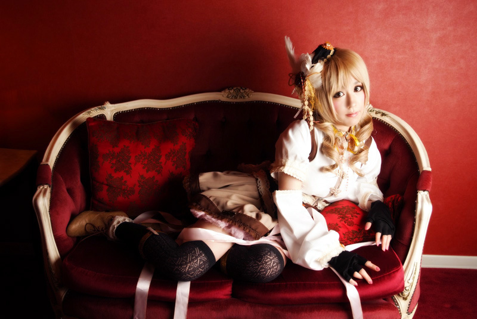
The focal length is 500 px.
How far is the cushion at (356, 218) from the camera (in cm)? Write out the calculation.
Endpoints: (321, 213), (403, 198)
Physical size ≈ 32.1 cm
Size in pixels = √((403 − 321)² + (213 − 198)²) = 83 px
Distance from the camera = focal length × physical size / size in pixels = 500 × 32.1 / 83 = 193.4 cm
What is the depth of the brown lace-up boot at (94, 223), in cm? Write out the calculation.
Endpoints: (72, 219), (131, 221)
Physical size ≈ 22.9 cm
Size in pixels = √((131 − 72)² + (221 − 219)²) = 59 px
Distance from the camera = focal length × physical size / size in pixels = 500 × 22.9 / 59 = 194.1 cm
